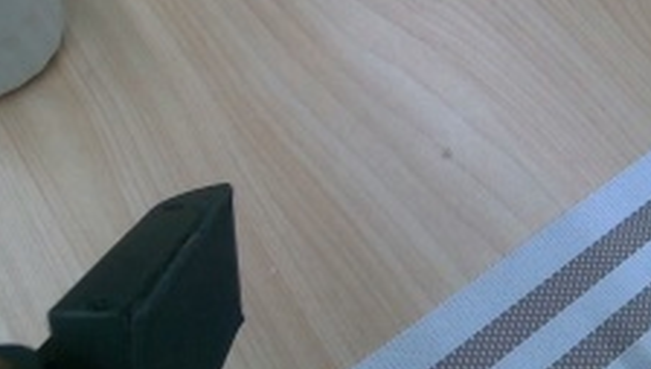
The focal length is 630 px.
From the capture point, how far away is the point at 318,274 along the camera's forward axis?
213 mm

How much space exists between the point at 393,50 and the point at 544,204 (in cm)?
8.3

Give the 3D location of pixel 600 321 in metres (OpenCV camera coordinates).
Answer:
(0.093, 0.047, 0.205)

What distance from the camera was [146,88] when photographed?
23.8 cm

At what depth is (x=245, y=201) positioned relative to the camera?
0.223 m

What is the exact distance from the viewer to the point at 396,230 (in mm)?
218

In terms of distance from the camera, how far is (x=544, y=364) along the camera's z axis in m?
0.201

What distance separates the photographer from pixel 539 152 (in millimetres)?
228

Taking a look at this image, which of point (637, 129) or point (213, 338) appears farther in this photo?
point (637, 129)

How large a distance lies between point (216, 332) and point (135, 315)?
0.96 inches

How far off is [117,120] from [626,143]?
188 mm

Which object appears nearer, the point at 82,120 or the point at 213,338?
the point at 213,338

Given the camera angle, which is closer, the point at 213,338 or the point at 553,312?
the point at 213,338

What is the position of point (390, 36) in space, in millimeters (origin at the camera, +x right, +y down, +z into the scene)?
(26, -58, 247)

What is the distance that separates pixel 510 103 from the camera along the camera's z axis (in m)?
0.236

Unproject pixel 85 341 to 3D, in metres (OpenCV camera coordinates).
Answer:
(-0.024, 0.016, 0.069)

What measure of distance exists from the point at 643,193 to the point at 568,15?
0.080 meters

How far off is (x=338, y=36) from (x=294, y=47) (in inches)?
0.69

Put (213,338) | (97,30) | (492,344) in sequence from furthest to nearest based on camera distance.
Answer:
(97,30) → (492,344) → (213,338)

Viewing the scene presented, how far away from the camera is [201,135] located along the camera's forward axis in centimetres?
23.2

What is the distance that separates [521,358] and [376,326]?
4.9 cm

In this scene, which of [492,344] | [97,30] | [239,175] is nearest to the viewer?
[492,344]

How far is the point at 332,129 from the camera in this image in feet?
0.762
